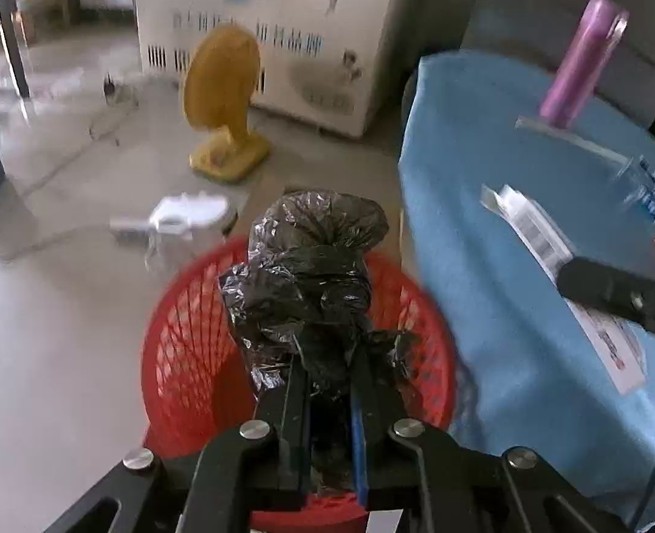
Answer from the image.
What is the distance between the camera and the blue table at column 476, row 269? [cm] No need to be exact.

approximately 27 centimetres

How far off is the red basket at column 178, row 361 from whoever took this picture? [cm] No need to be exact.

approximately 28 centimetres

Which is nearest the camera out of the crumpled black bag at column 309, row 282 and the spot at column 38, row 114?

the crumpled black bag at column 309, row 282

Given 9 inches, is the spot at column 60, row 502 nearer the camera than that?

no

